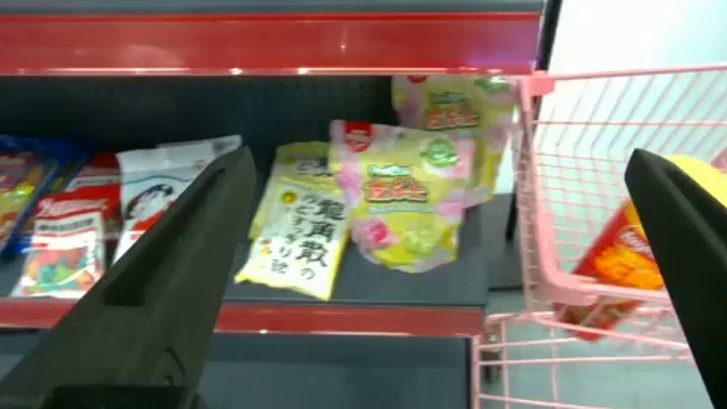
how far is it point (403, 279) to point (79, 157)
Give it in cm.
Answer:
58.1 cm
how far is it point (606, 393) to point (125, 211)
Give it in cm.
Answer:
100.8 cm
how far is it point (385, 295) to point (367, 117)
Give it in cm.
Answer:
28.1 cm
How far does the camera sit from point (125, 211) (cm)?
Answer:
71.2 cm
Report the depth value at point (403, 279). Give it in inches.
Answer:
25.7 in
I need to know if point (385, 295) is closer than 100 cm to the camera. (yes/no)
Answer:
yes
